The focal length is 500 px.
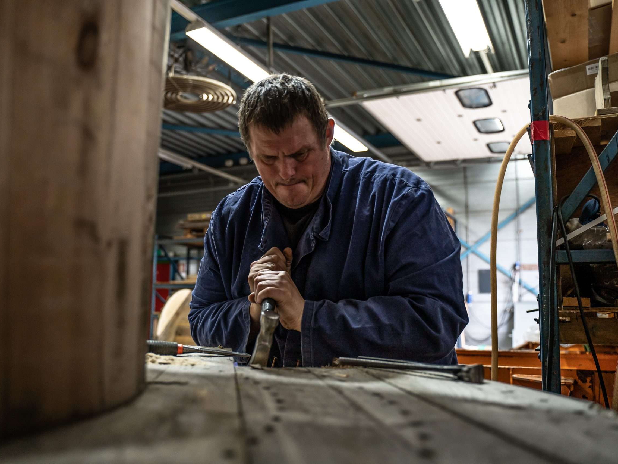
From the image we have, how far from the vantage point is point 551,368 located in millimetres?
2223

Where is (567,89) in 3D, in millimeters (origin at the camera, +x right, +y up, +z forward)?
(1501, 828, 2943)

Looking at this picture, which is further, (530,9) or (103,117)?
(530,9)

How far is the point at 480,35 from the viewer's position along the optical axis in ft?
15.1

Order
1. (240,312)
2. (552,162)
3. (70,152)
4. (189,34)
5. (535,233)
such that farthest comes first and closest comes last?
(535,233), (189,34), (552,162), (240,312), (70,152)

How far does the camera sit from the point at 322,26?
642cm

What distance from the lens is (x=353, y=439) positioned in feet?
1.64

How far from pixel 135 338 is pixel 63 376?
114 mm

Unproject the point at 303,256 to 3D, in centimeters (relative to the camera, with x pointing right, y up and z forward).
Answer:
(-2, -9, 178)

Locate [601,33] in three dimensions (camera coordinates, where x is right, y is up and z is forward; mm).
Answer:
(1663, 1131, 2893)

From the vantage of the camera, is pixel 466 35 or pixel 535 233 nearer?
pixel 466 35

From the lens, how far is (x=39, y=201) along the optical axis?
1.74 feet

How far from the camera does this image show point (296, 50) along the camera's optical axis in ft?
21.5

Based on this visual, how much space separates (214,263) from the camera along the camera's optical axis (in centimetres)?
206

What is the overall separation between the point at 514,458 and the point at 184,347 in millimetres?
1080

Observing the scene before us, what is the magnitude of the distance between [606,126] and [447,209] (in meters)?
7.98

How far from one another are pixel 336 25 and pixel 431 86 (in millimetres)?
1576

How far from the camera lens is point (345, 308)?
151 centimetres

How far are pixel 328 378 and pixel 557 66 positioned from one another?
298 centimetres

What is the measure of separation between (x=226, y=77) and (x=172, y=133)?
3.59m

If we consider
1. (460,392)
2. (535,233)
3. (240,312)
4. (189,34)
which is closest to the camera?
(460,392)

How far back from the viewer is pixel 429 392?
0.75 metres

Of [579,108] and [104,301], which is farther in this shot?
[579,108]
